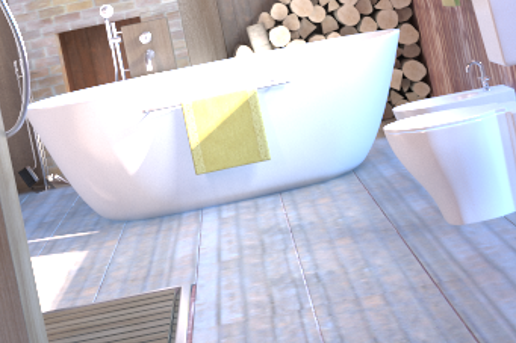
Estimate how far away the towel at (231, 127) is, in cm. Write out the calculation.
Edges: (188, 140), (263, 124)
Physical size ≈ 36.8 cm
Size in the image = √((263 - 188)² + (140 - 124)²) = 77 px
Focal length ≈ 1340 px
Depth = focal length × physical size / size in the image = 1340 × 36.8 / 77 = 640.4 cm
